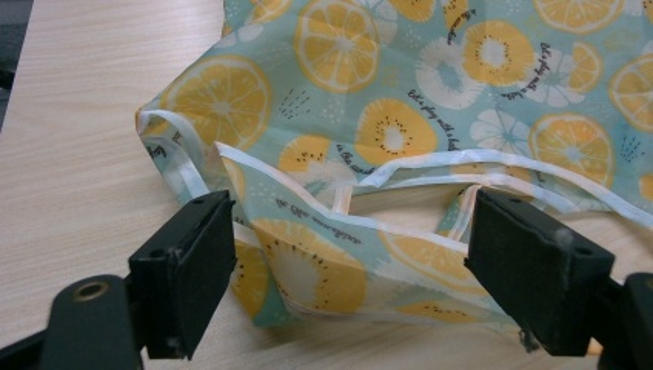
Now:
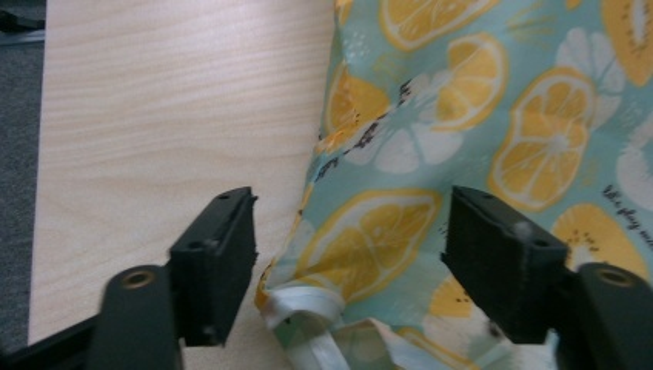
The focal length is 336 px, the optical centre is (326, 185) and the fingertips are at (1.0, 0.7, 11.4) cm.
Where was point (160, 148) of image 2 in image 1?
[102, 87]
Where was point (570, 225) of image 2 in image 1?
[381, 112]
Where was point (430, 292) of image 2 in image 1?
[277, 154]
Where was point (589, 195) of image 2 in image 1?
[394, 93]
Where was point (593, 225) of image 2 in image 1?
[401, 115]
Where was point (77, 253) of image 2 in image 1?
[30, 140]
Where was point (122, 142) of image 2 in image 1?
[74, 83]
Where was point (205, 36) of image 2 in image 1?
[147, 26]
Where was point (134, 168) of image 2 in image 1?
[81, 97]
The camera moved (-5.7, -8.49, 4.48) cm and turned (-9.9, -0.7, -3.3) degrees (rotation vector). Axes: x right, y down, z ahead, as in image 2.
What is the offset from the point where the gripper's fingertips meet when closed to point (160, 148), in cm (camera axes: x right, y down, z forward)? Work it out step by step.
In image 1: (102, 87)
Lens distortion: small
With the camera's turn undone = (102, 87) rotated by (9.9, 0.7, 3.3) degrees = (100, 7)
Shift in y = 7 − 148 = -141 px
Pixels from centre = 7 − 185 = -178 px
Depth = (focal length × move down − pixels from centre × move ahead) ÷ shift = (336 × (-8.49) − (-178) × 4.48) ÷ (-141) = (-2852.64 − (-797.44)) ÷ (-141) = -2055.2 ÷ (-141) = 14.6 cm
Right of the camera = (x − centre x) × depth ÷ focal length = (160 − 326) × 14.6 ÷ 336 = -7.2 cm
Down from the camera = (y − centre y) × depth ÷ focal length = (148 − 185) × 14.6 ÷ 336 = -1.6 cm
Offset = (right, down, depth) − fingertips = (-7.2, -1.6, 14.6) − (1.0, 0.7, 11.4) = (-8.2, -2.3, 3.2) cm
Would the fingertips close on that exact spot? no
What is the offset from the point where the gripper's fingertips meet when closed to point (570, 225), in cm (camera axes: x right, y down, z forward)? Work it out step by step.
In image 1: (381, 112)
Lens distortion: small
With the camera's turn undone = (381, 112) rotated by (9.9, 0.7, 3.3) degrees = (394, 52)
Shift in x = 394 − 570 = -176 px
Pixels from centre = 394 − 326 = 68 px
Depth = (focal length × move right − pixels from centre × move ahead) ÷ shift = (336 × (-5.7) − 68 × 4.48) ÷ (-176) = (-1915.2 − 304.64) ÷ (-176) = -2219.84 ÷ (-176) = 12.6 cm
Right of the camera ≈ 9.3 cm
Down from the camera ≈ 1.5 cm
Offset = (right, down, depth) − fingertips = (9.3, 1.5, 12.6) − (1.0, 0.7, 11.4) = (8.3, 0.8, 1.2) cm
Would the fingertips close on that exact spot? no
